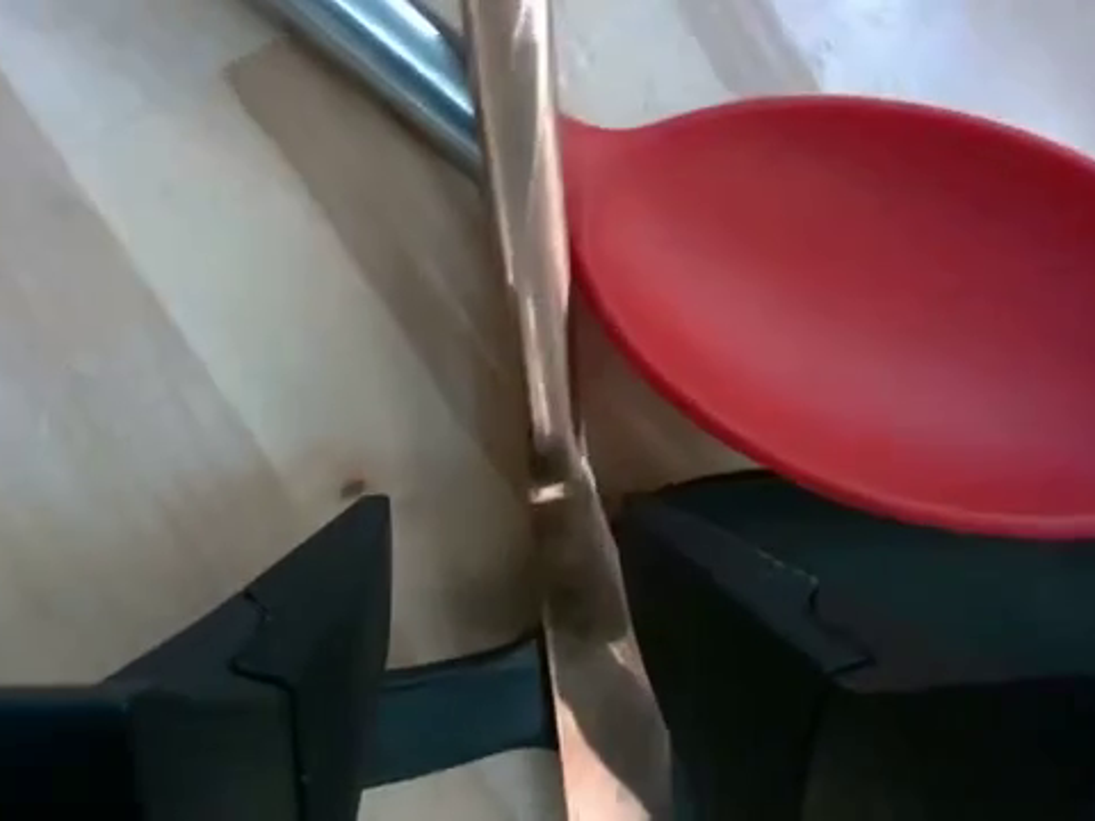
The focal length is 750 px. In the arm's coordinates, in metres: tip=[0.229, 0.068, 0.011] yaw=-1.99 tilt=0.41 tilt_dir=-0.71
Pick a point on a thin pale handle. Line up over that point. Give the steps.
Thin pale handle: pixel (537, 343)
Where the gripper would land: (492, 512)
Gap right in the image ≈ 0.003 m
Gap up in the image ≈ 0.028 m
Image right, in the arm's axes = (cos(yaw), sin(yaw)) = (cos(-1.99), sin(-1.99)) = (-0.407, -0.913)
Image up, in the arm's axes = (-sin(yaw), cos(yaw)) = (0.913, -0.407)
Move = gap right × image right + gap up × image up = 0.003 × (-0.407, -0.913) + 0.028 × (0.913, -0.407) = (0.024, -0.014) m
Target = tip + move = (0.229, 0.068) + (0.024, -0.014) = (0.253, 0.054) m
Length of the move = √(0.024² + (-0.014)²) = 0.028 m
Already lined up (within 0.02 m)? 0.028 ≥ 0.02, so no
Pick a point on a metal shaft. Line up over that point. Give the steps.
Metal shaft: pixel (375, 55)
Where the gripper would land: (492, 512)
Gap right in the image ≈ -0.022 m
Gap up in the image ≈ 0.080 m
Image right, in the arm's axes = (cos(yaw), sin(yaw)) = (cos(-1.99), sin(-1.99)) = (-0.407, -0.913)
Image up, in the arm's axes = (-sin(yaw), cos(yaw)) = (0.913, -0.407)
Move = gap right × image right + gap up × image up = -0.022 × (-0.407, -0.913) + 0.080 × (0.913, -0.407) = (0.082, -0.012) m
Target = tip + move = (0.229, 0.068) + (0.082, -0.012) = (0.311, 0.056) m
Length of the move = √(0.082² + (-0.012)²) = 0.083 m
Already lined up (within 0.02 m)? 0.083 ≥ 0.02, so no
